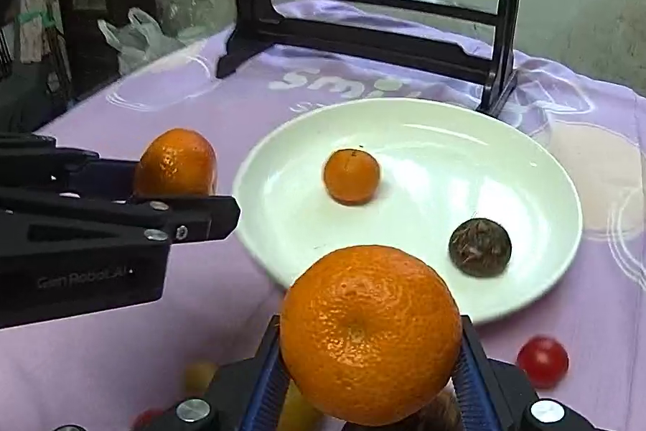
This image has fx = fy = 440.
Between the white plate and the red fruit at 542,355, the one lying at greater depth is the white plate.
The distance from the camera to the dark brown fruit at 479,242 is 281 millimetres.
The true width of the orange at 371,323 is 43 millimetres.
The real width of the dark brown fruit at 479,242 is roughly 42 millimetres.
